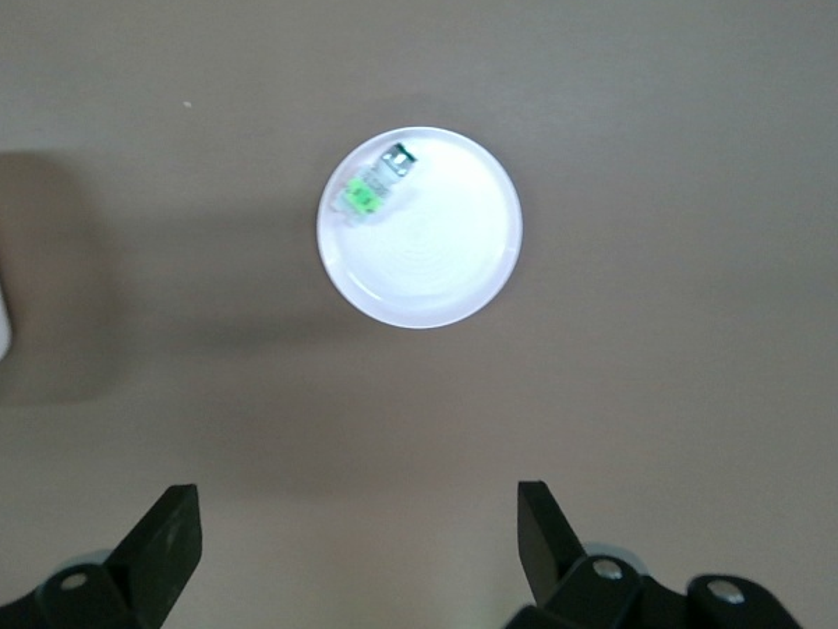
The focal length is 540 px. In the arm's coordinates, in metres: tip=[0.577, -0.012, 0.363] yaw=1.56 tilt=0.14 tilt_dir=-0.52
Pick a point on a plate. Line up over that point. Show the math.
Plate: at (427, 260)
Going straight down, the gripper lands at: (406, 268)
Offset right in the picture: about 0.021 m
Offset up in the picture: about 0.008 m
Picture right, in the arm's axes = (cos(yaw), sin(yaw)) = (cos(1.56), sin(1.56)) = (0.011, 1.000)
Picture up, in the arm's axes = (-sin(yaw), cos(yaw)) = (-1.000, 0.011)
Move = offset right * picture right + offset up * picture up = 0.021 * (0.011, 1.000) + 0.008 * (-1.000, 0.011) = (-0.008, 0.021) m
Target = tip + move = (0.577, -0.012) + (-0.008, 0.021) = (0.569, 0.009) m
Length of the move = sqrt((-0.008)^2 + 0.021^2) = 0.022 m
Lined up to begin with (within 0.02 m)? 0.022 >= 0.02, so no
